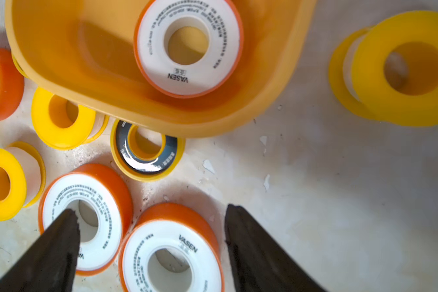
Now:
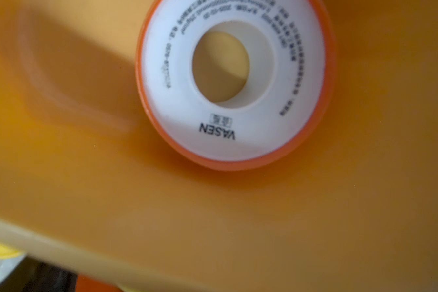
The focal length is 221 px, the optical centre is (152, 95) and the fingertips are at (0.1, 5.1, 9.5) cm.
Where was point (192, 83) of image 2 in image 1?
[164, 51]
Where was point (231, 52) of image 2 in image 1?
[197, 40]
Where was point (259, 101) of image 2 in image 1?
[201, 60]
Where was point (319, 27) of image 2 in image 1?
[234, 17]
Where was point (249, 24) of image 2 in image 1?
[195, 18]
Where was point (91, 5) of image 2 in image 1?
[116, 17]
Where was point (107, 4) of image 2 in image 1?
[125, 16]
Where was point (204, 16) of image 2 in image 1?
[170, 15]
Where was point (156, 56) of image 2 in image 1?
[144, 38]
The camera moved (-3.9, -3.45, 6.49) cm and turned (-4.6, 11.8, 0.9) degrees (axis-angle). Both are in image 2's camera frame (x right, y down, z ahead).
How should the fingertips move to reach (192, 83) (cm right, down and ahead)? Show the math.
Same point in image 1: (164, 51)
Lens distortion: small
Corrected for the turn = (164, 51) rotated by (4.6, -11.8, -0.9) degrees = (117, 32)
Shift in x = 117 - 192 = -75 px
Pixels from centre = 117 - 152 = -35 px
Depth = (focal length * move right - pixels from centre * move ahead) / shift = (221 * (-3.9) - (-35) * 6.49) / (-75) = (-861.9 - (-227.15)) / (-75) = -634.75 / (-75) = 8.5 cm
Right of the camera = (x - centre x) * depth / focal length = (192 - 152) * 8.5 / 221 = 1.5 cm
Down from the camera = (y - centre y) * depth / focal length = (83 - 95) * 8.5 / 221 = -0.5 cm
Offset = (right, down, depth) - fingertips = (1.5, -0.5, 8.5) - (0.1, 5.1, 9.5) = (1.4, -5.6, -1.0) cm
Is that point where the fingertips would close? no
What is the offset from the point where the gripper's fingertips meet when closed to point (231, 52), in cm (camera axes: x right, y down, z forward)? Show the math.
Same point in image 1: (197, 40)
Lens distortion: small
Corrected for the turn = (197, 40) rotated by (4.6, -11.8, -0.9) degrees = (150, 22)
Shift in x = 150 - 231 = -81 px
Pixels from centre = 150 - 152 = -2 px
Depth = (focal length * move right - pixels from centre * move ahead) / shift = (221 * (-3.9) - (-2) * 6.49) / (-81) = (-861.9 - (-12.98)) / (-81) = -848.92 / (-81) = 10.5 cm
Right of the camera ≈ 3.8 cm
Down from the camera ≈ -1.9 cm
Offset = (right, down, depth) - fingertips = (3.8, -1.9, 10.5) - (0.1, 5.1, 9.5) = (3.7, -7.0, 1.0) cm
Is that point where the fingertips would close? no
